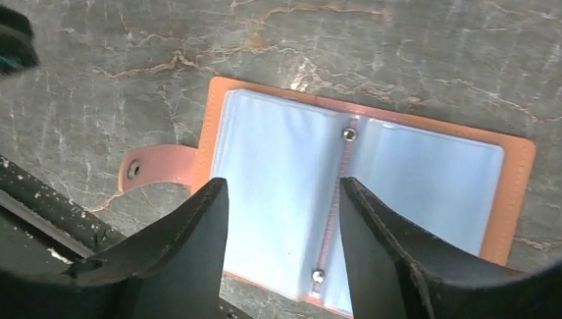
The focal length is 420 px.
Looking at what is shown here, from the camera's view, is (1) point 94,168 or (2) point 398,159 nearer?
(2) point 398,159

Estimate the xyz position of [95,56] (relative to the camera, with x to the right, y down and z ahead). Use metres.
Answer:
(-0.111, -0.062, 0.252)

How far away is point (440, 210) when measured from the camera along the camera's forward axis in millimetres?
190

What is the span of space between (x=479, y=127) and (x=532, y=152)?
24 millimetres

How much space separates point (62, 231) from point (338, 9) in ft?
0.722

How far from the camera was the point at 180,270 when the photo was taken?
0.277 ft

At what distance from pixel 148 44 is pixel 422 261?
0.688ft

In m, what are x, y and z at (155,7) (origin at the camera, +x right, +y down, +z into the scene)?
(-0.071, -0.086, 0.237)

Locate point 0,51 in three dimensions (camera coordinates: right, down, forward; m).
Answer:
(-0.099, -0.038, 0.148)

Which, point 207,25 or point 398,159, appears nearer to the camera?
point 398,159

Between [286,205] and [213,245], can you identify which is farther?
[286,205]

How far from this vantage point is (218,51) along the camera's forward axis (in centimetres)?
22.7

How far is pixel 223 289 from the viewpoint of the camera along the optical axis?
240mm

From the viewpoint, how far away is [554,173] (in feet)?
0.602

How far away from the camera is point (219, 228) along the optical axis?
0.414 feet

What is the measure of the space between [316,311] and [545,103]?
148mm

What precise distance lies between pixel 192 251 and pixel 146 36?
18.2 centimetres

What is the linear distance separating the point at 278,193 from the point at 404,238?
0.127 metres

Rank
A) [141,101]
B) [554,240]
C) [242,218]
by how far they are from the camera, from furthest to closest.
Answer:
[141,101], [242,218], [554,240]

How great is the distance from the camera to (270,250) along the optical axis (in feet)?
0.717

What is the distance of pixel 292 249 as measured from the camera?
0.214 m

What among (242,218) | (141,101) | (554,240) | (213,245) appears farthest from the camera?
(141,101)

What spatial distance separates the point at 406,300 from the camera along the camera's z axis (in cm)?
6.7
